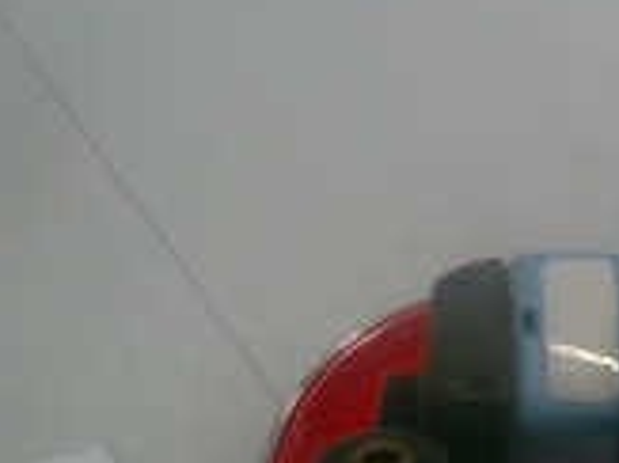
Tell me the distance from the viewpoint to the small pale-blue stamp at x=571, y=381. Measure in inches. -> 3
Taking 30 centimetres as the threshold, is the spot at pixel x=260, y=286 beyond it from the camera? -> No
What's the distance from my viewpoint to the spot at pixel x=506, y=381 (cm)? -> 7
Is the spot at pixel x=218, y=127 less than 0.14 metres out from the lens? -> No
